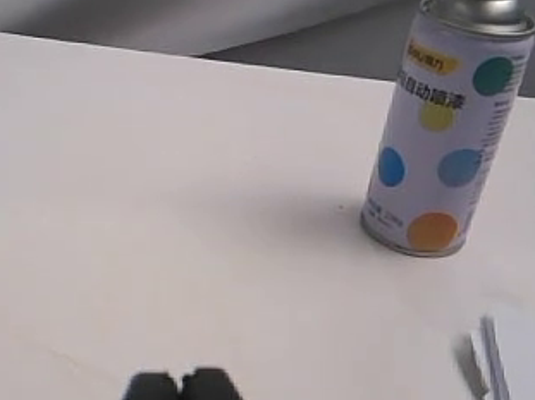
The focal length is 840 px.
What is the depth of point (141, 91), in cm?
62.8
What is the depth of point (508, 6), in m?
0.413
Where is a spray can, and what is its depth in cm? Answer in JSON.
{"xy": [470, 42], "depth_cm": 40.8}
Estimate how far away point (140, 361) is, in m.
0.381
